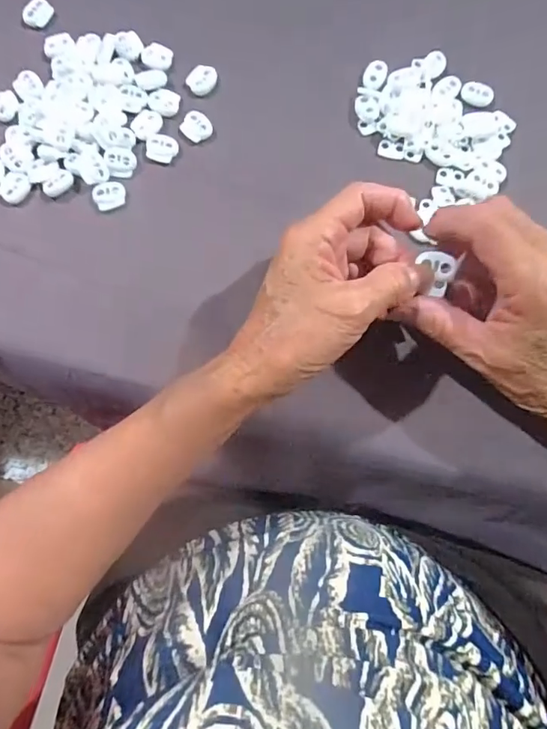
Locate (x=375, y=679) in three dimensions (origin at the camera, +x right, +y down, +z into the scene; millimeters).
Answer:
(48, 150, 228)

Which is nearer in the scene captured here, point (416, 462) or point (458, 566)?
point (416, 462)

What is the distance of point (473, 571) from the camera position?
374 millimetres

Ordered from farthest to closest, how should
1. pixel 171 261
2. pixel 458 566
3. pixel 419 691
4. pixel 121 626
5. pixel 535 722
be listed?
pixel 171 261 → pixel 458 566 → pixel 121 626 → pixel 535 722 → pixel 419 691

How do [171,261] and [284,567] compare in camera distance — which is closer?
[284,567]

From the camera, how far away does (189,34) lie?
62.6 cm

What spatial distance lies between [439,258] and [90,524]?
239 millimetres

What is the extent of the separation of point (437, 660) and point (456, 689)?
0.049 feet

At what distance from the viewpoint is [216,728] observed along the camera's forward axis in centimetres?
19.4

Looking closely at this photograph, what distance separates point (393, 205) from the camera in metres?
0.261

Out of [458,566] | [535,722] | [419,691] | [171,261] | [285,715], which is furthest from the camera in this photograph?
[171,261]

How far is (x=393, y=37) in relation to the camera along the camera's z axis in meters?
0.650

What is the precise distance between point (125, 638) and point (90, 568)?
0.265 feet

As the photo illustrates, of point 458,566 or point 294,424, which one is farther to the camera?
point 458,566

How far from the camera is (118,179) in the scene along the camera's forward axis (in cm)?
33.3

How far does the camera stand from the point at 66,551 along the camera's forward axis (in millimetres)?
257

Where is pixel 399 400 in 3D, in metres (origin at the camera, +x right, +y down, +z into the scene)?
(0.082, 0.024, 0.312)

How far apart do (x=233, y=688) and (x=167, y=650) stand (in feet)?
0.233

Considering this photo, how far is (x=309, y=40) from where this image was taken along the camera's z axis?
0.662 metres

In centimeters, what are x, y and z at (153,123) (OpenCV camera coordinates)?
(-8.5, -17.2, 34.1)

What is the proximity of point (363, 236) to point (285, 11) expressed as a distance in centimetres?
54.3

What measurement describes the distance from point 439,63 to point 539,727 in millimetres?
421

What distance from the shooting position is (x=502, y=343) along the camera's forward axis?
0.798ft
